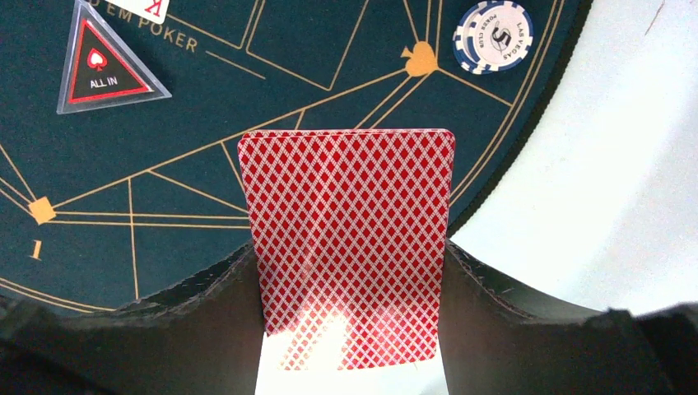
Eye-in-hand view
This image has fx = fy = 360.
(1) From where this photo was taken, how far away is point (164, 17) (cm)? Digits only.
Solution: 22.1
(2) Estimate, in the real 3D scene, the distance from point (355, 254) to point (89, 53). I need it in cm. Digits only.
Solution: 22.2
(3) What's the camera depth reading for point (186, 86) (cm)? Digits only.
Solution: 23.3
